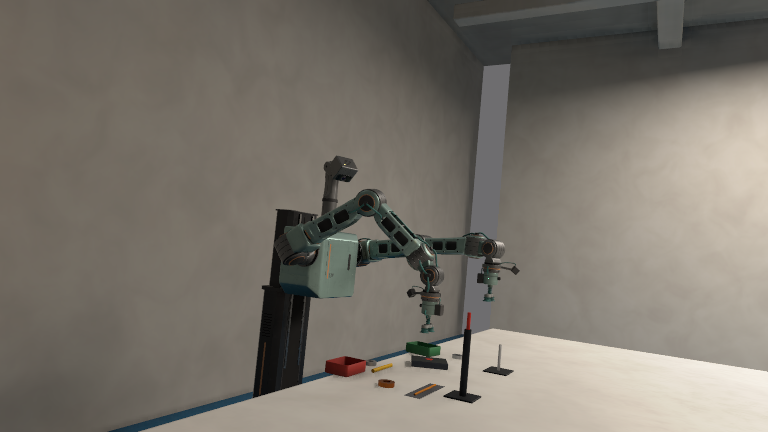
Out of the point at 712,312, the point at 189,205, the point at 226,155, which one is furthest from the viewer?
the point at 712,312

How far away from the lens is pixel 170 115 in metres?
3.068

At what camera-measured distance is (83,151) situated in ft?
8.617

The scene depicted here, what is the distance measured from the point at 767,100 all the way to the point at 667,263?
2.043 metres

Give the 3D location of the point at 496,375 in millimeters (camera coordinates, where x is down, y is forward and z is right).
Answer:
(519, 1699, 366)

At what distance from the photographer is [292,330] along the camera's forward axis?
7.178ft

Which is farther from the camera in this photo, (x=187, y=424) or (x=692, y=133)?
(x=692, y=133)

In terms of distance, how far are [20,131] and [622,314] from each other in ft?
19.749

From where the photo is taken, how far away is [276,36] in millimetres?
3838

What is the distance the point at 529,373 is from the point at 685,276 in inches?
196.95

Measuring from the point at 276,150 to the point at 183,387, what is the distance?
174.6cm

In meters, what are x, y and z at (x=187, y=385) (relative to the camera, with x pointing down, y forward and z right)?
(1.065, 3.279, -1.234)

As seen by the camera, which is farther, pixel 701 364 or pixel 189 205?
pixel 189 205

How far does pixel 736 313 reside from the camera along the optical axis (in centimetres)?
560.2

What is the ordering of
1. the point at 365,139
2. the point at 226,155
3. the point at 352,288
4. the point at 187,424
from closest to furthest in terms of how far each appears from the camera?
the point at 187,424 → the point at 352,288 → the point at 226,155 → the point at 365,139

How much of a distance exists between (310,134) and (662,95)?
4.394 meters

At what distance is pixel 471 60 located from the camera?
7472mm

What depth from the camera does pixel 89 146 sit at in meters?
2.652

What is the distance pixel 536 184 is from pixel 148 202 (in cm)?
504.0

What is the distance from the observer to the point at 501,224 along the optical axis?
691.6 centimetres

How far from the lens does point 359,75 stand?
486.6cm

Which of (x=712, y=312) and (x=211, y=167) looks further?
(x=712, y=312)

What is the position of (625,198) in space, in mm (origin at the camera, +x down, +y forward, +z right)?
(-209, 6236, 2885)
